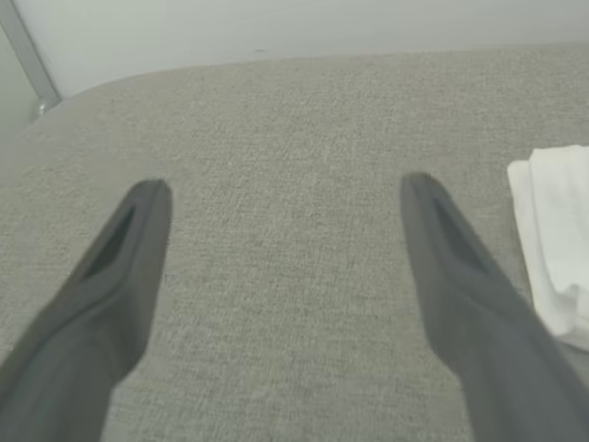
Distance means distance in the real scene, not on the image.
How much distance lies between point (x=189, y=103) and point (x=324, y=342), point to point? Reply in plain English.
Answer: The actual distance between point (x=189, y=103) and point (x=324, y=342) is close to 22.9 cm.
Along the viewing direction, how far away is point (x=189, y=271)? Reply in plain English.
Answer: As far as I can tell, point (x=189, y=271) is 25.2 cm from the camera.
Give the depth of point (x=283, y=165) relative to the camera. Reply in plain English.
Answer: Point (x=283, y=165) appears at a camera distance of 29.5 cm.
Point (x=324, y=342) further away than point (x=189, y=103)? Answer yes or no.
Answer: no
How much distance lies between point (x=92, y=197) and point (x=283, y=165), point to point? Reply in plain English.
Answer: The distance from point (x=92, y=197) to point (x=283, y=165) is 10.5 cm.
